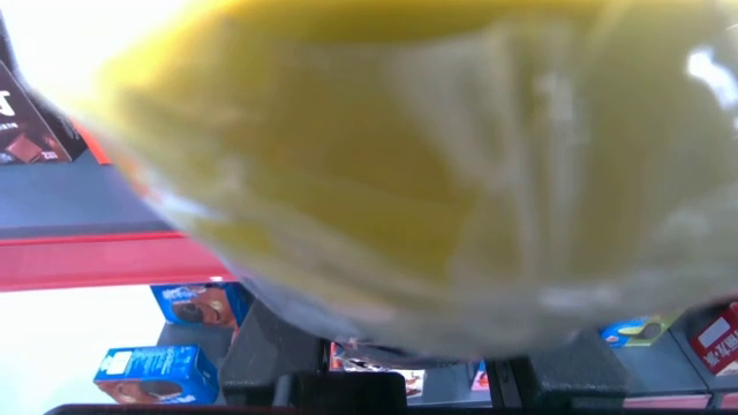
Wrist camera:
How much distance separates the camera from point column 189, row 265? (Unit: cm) approximately 29.6 centimeters
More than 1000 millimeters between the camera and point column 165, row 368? no
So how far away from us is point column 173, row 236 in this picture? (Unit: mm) approximately 282 millimeters
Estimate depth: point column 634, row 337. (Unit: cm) approximately 56.7 centimeters
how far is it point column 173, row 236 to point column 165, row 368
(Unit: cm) approximately 29.7 centimeters
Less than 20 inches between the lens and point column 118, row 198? yes
